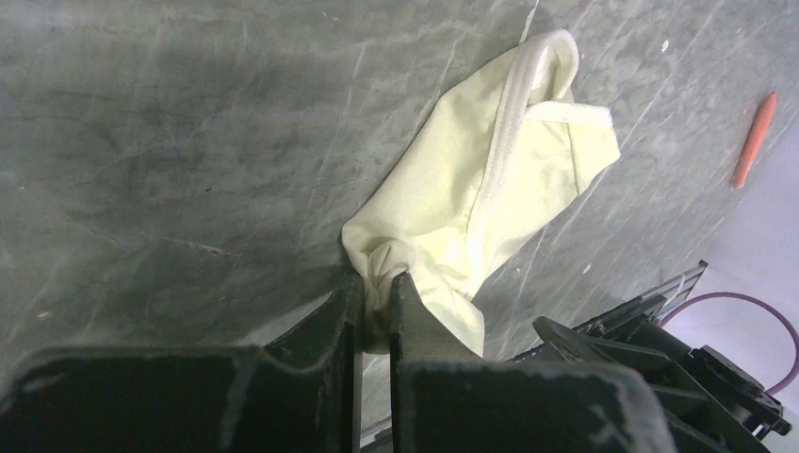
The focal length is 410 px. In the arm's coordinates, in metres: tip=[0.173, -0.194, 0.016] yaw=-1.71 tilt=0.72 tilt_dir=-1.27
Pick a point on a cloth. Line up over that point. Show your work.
Cloth: at (512, 148)
Going straight down, the gripper lands at: (366, 263)
Error right in the image ~ 0.054 m
Error up in the image ~ 0.039 m
Image right, in the arm's axes = (cos(yaw), sin(yaw)) = (cos(-1.71), sin(-1.71)) = (-0.139, -0.990)
Image up, in the arm's axes = (-sin(yaw), cos(yaw)) = (0.990, -0.139)
Move = error right * image right + error up * image up = 0.054 * (-0.139, -0.990) + 0.039 * (0.990, -0.139) = (0.031, -0.059) m
Target = tip + move = (0.173, -0.194) + (0.031, -0.059) = (0.204, -0.253) m
Length of the move = sqrt(0.031**2 + (-0.059)**2) = 0.067 m
Lined up before the move (within 0.02 m)? 0.067 >= 0.02, so no
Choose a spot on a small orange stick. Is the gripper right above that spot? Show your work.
Small orange stick: at (764, 115)
Going straight down, the gripper lands at: (366, 263)
Error right in the image ~ 0.437 m
Error up in the image ~ -0.028 m (measured parallel to the ground, though from here the point appears above the landing spot)
Image right, in the arm's axes = (cos(yaw), sin(yaw)) = (cos(-1.71), sin(-1.71)) = (-0.139, -0.990)
Image up, in the arm's axes = (-sin(yaw), cos(yaw)) = (0.990, -0.139)
Move = error right * image right + error up * image up = 0.437 * (-0.139, -0.990) + (-0.028) * (0.990, -0.139) = (-0.088, -0.429) m
Target = tip + move = (0.173, -0.194) + (-0.088, -0.429) = (0.085, -0.623) m
Length of the move = sqrt((-0.088)**2 + (-0.429)**2) = 0.438 m
Lined up (within 0.02 m)? 0.438 >= 0.02, so no
